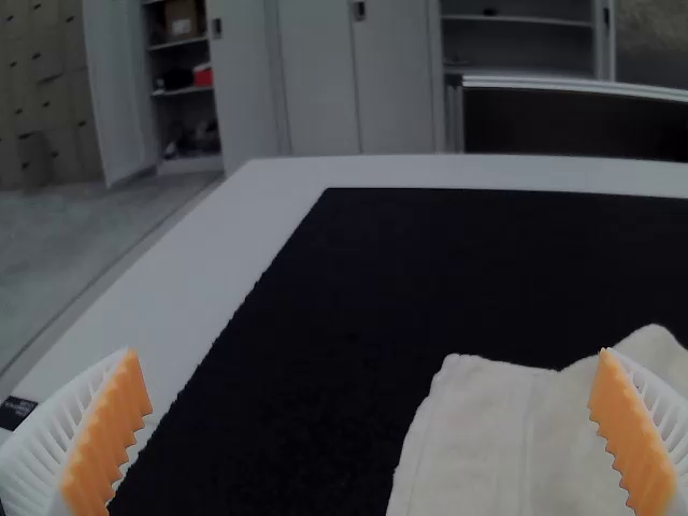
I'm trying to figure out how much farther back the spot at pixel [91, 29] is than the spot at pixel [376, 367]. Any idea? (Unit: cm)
262.4
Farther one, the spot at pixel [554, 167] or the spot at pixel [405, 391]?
spot at pixel [554, 167]
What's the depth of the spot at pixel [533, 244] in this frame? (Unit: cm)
67.9
